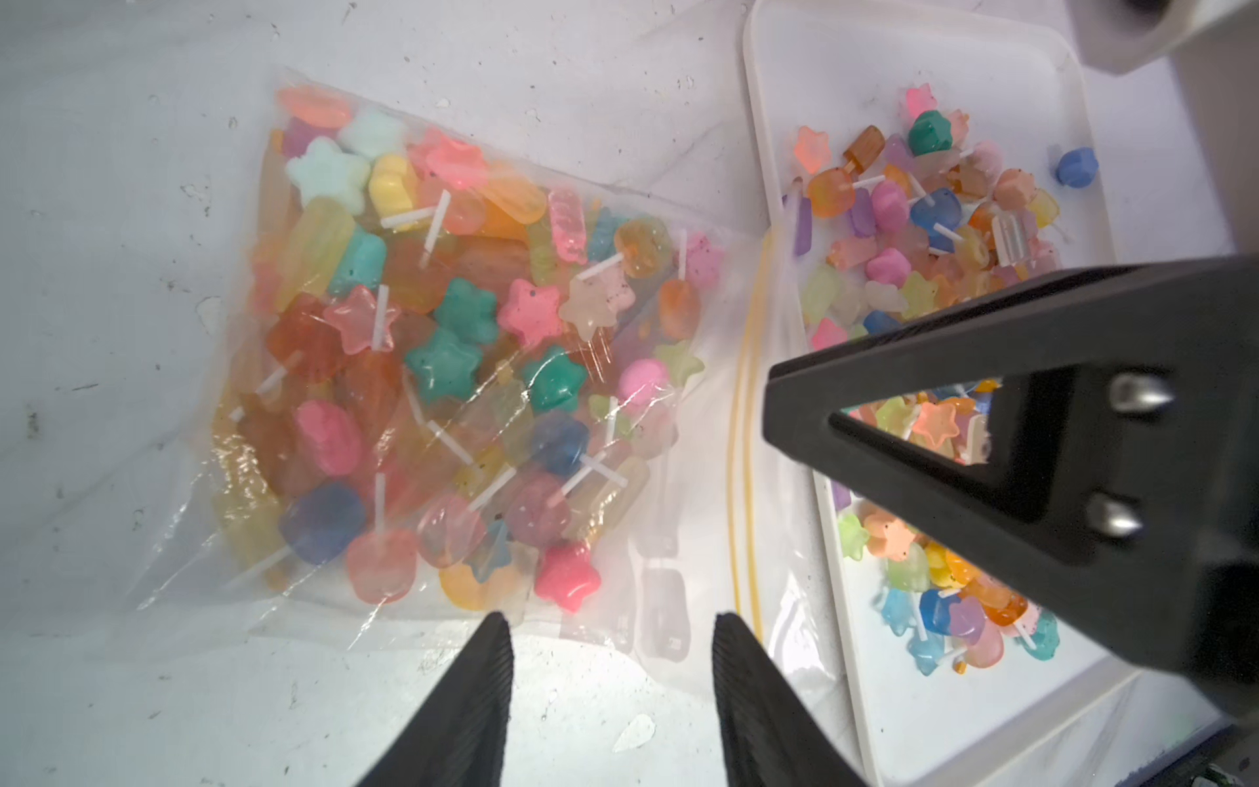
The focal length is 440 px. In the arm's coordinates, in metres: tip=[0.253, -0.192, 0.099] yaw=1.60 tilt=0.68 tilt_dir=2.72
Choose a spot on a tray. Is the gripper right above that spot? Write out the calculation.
Tray: at (886, 687)
Where the gripper would land: (556, 561)
Offset right in the picture ≈ 0.166 m
Offset up in the picture ≈ -0.071 m
Picture right, in the arm's axes = (cos(yaw), sin(yaw)) = (cos(1.60), sin(1.60)) = (-0.029, 1.000)
Picture up, in the arm's axes = (-sin(yaw), cos(yaw)) = (-1.000, -0.029)
Move = offset right × picture right + offset up × picture up = 0.166 × (-0.029, 1.000) + (-0.071) × (-1.000, -0.029) = (0.066, 0.168) m
Target = tip + move = (0.253, -0.192) + (0.066, 0.168) = (0.319, -0.024) m
Distance to move = √(0.066² + 0.168²) = 0.180 m
Lined up (within 0.02 m)? 0.180 ≥ 0.02, so no
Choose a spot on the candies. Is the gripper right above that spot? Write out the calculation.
Candies: at (443, 355)
Where the gripper would land: (556, 561)
Offset right in the picture ≈ -0.041 m
Offset up in the picture ≈ 0.067 m
Picture right, in the arm's axes = (cos(yaw), sin(yaw)) = (cos(1.60), sin(1.60)) = (-0.029, 1.000)
Picture up, in the arm's axes = (-sin(yaw), cos(yaw)) = (-1.000, -0.029)
Move = offset right × picture right + offset up × picture up = -0.041 × (-0.029, 1.000) + 0.067 × (-1.000, -0.029) = (-0.066, -0.043) m
Target = tip + move = (0.253, -0.192) + (-0.066, -0.043) = (0.187, -0.235) m
Distance to move = √((-0.066)² + (-0.043)²) = 0.079 m
Lined up (within 0.02 m)? 0.079 ≥ 0.02, so no
